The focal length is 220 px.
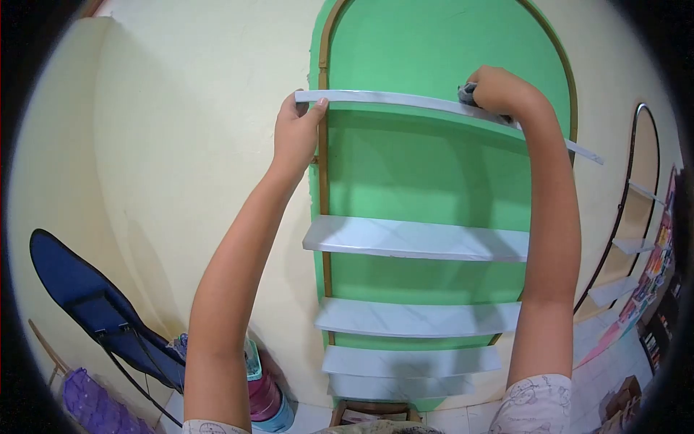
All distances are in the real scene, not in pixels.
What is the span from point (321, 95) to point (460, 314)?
565 mm

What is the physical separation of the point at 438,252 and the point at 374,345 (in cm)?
45.0

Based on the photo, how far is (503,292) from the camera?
19.97 inches

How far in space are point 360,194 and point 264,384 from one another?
79.3 centimetres

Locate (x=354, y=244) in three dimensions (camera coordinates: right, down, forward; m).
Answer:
(0.010, 0.032, 0.363)

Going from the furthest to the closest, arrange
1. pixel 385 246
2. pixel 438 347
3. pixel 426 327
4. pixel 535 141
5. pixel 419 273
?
pixel 438 347 > pixel 419 273 > pixel 426 327 > pixel 385 246 > pixel 535 141

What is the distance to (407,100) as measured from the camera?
256 millimetres

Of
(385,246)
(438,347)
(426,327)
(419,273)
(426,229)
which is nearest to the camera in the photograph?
(385,246)

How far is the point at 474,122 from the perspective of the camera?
353 mm

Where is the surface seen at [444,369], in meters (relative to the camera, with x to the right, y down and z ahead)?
(0.331, 0.497, 0.595)

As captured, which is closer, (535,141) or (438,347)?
(535,141)

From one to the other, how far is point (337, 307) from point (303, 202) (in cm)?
27.0

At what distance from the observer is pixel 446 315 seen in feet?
1.595

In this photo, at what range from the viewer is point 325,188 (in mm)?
431

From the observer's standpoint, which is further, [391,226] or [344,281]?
[344,281]

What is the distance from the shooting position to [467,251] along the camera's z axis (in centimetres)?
35.0

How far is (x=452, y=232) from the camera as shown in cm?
40.1

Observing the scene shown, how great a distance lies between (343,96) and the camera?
26.5 cm

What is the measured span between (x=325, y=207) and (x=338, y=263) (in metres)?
0.161

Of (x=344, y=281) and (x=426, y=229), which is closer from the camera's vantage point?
(x=426, y=229)

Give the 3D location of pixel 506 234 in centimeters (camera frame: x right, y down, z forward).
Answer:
(33.5, 2.1, 38.6)

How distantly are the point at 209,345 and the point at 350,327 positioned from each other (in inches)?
13.35

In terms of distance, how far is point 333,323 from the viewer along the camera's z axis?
470 millimetres
